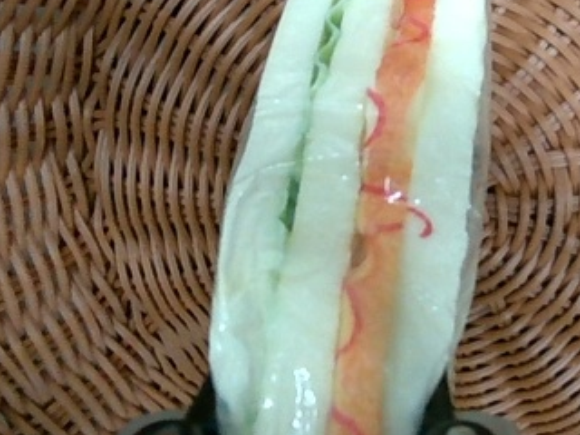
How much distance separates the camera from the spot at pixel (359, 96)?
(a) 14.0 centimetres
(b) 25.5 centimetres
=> a
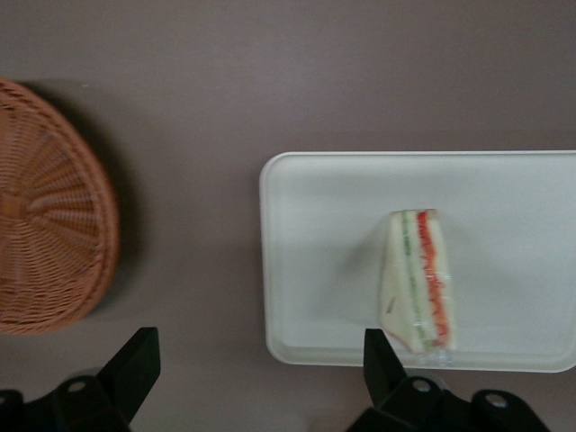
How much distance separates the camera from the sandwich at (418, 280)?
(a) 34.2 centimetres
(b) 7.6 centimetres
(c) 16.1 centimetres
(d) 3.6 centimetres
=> a
